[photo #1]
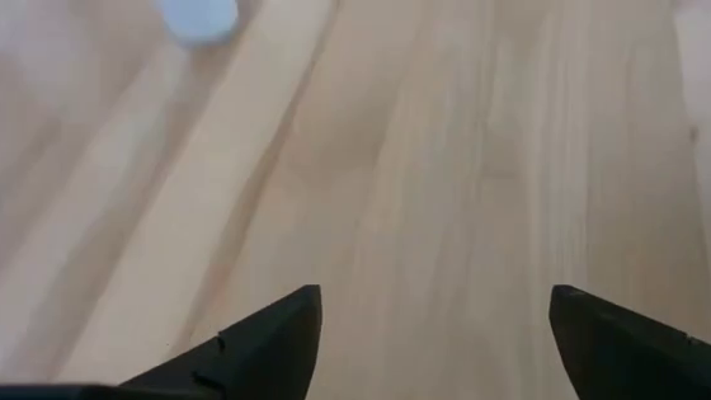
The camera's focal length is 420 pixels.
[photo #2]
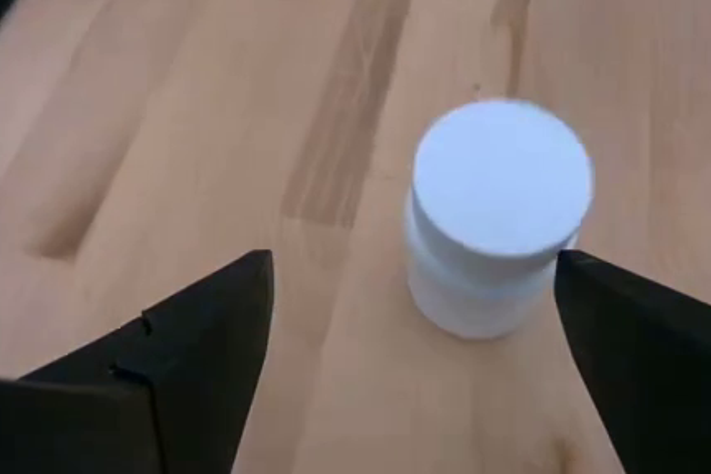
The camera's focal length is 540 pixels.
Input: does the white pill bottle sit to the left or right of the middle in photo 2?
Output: right
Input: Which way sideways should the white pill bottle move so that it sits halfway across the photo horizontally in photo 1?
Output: right
